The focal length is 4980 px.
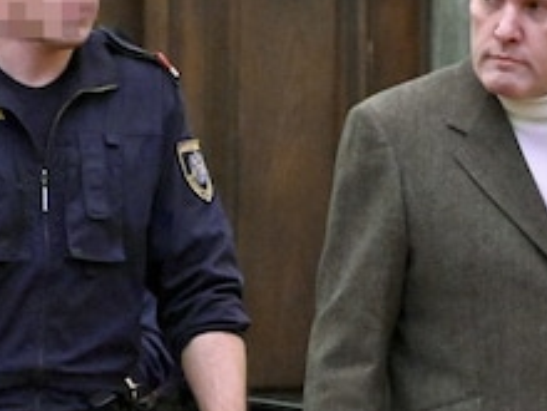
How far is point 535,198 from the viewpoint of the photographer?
23.0ft

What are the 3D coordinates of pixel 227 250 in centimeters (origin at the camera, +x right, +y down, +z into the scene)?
(-7, 7, 773)

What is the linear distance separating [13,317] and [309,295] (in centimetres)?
541

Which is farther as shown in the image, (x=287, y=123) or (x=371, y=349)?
(x=287, y=123)

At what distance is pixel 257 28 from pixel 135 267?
5023 mm

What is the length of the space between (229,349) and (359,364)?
70 cm

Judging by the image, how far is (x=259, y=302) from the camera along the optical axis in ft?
41.5

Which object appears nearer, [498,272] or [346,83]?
[498,272]

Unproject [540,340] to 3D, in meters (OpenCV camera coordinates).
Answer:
(0.37, 0.19, 6.93)

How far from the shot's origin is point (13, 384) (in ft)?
24.0

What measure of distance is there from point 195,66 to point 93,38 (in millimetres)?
4849

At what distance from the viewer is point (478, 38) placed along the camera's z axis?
275 inches

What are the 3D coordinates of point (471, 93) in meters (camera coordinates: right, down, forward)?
(0.28, -0.16, 7.11)

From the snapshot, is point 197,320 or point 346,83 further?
point 346,83

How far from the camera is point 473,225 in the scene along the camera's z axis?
22.8 feet

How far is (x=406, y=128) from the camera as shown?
7.06 meters

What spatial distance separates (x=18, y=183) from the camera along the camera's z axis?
24.1 feet

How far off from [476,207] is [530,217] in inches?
3.1

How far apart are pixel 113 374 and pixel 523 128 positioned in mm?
762

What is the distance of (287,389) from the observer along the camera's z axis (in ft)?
41.4

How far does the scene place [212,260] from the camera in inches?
302
